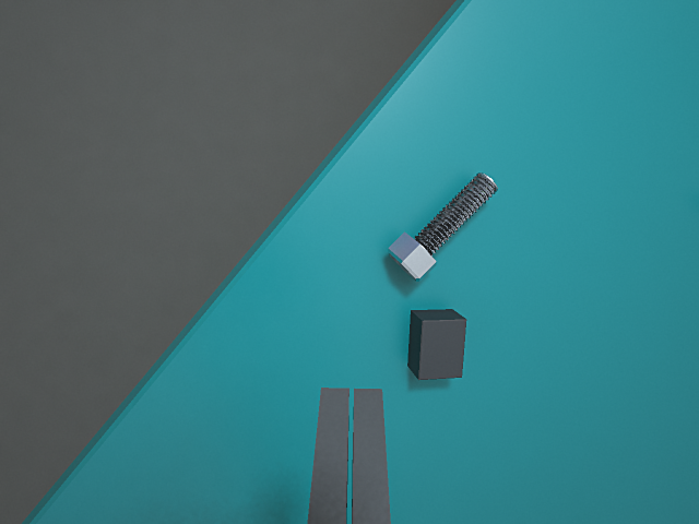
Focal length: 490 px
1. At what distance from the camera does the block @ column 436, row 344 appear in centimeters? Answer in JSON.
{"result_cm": 21.5}
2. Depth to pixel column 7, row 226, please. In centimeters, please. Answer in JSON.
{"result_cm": 103.8}
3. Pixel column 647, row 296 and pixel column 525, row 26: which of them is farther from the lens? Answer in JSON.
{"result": "pixel column 647, row 296"}
